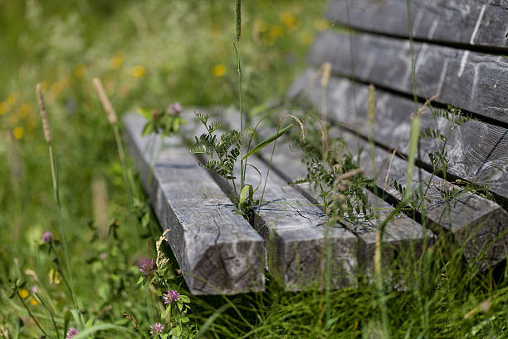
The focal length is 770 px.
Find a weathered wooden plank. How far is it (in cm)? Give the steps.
Pixel: (365, 226)
Endpoints: (222, 113), (417, 257)
Apparent size = sqrt((417 - 222)^2 + (257 - 113)^2) = 242 px
Real size: about 31.6 cm
Distance = focal length * real size / apparent size = 770 * 31.6 / 242 = 100.5 cm
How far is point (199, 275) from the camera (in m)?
0.951
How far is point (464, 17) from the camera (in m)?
1.243
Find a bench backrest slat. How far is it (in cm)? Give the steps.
Pixel: (431, 71)
Endpoints: (313, 46), (507, 90)
Apparent size = sqrt((507 - 313)^2 + (90 - 46)^2) = 199 px
Real size: about 33.6 cm
Distance = focal length * real size / apparent size = 770 * 33.6 / 199 = 130.0 cm
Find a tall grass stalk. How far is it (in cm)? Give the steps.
Pixel: (379, 229)
Endpoints: (369, 87), (384, 336)
Apparent size = sqrt((384 - 369)^2 + (336 - 87)^2) = 249 px
Real size: about 30.4 cm
Distance = focal length * real size / apparent size = 770 * 30.4 / 249 = 94.0 cm
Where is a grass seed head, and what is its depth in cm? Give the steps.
Pixel: (43, 114)
Endpoints: (37, 84), (49, 143)
Apparent size = sqrt((49 - 37)^2 + (143 - 84)^2) = 60 px
Real size: about 8.0 cm
Distance = focal length * real size / apparent size = 770 * 8.0 / 60 = 102.7 cm
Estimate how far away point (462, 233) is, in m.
0.995
